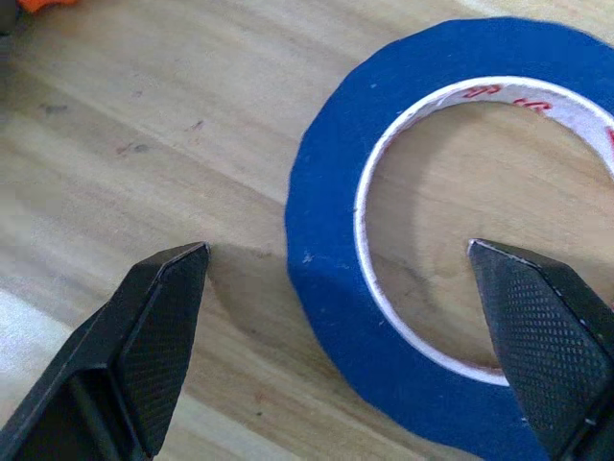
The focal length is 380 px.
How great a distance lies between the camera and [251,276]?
106mm

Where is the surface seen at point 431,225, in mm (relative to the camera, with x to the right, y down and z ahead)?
(37, -2, 107)

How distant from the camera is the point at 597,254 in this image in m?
0.106

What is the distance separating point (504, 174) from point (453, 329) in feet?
0.155

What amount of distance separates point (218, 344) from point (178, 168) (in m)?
0.052

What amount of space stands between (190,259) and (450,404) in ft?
0.237

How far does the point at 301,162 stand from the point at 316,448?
7.7 cm

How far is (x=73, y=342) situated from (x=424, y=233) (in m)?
0.087

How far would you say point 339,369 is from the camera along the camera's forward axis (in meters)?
0.096

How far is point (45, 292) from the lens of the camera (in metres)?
0.106

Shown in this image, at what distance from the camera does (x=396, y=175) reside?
10.8cm

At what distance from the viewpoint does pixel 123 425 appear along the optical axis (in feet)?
0.202

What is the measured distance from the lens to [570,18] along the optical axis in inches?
4.42

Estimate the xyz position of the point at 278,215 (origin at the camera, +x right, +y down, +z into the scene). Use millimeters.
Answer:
(-7, -4, 108)

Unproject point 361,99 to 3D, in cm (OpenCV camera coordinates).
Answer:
(1.7, -3.7, 10.6)

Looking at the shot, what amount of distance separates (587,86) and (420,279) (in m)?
0.072

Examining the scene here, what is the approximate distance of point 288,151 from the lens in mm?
110

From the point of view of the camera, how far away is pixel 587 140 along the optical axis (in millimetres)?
109
